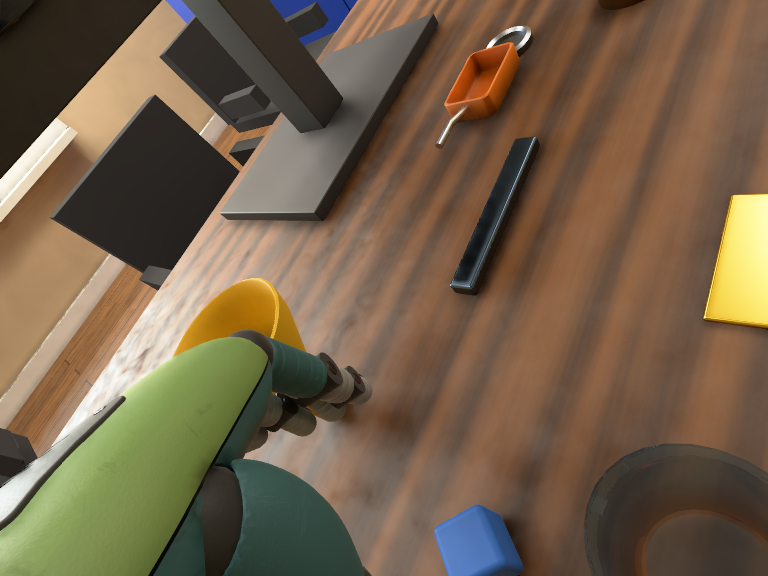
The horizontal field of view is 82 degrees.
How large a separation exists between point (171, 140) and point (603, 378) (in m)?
1.44

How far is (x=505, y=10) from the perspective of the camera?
562 mm

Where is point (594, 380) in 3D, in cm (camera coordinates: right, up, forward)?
(12.7, -5.6, 26.6)

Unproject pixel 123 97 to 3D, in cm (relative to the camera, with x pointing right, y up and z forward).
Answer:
(-184.3, 134.8, 312.7)

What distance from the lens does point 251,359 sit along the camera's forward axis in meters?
0.12

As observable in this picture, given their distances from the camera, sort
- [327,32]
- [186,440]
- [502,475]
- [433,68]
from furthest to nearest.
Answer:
[327,32]
[433,68]
[502,475]
[186,440]

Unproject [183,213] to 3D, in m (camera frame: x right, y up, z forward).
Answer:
(-0.641, 0.238, 1.414)

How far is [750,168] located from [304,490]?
0.33 meters

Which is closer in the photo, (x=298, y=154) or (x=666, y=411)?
(x=666, y=411)

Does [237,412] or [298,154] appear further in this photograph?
[298,154]

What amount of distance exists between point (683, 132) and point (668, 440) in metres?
0.23

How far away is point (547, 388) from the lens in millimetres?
279

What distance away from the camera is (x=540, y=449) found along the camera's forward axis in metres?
0.26

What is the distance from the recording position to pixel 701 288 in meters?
0.26

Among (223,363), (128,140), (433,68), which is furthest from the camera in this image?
(128,140)

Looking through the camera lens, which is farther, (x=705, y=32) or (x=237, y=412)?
(x=705, y=32)

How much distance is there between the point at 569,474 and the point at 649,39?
0.38 m

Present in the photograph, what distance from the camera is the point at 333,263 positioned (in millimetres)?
479

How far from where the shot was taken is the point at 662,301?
0.27m

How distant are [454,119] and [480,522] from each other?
362 millimetres

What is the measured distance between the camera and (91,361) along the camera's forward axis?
2.63m

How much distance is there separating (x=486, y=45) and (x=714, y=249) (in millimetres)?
395

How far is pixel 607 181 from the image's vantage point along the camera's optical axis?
337 millimetres
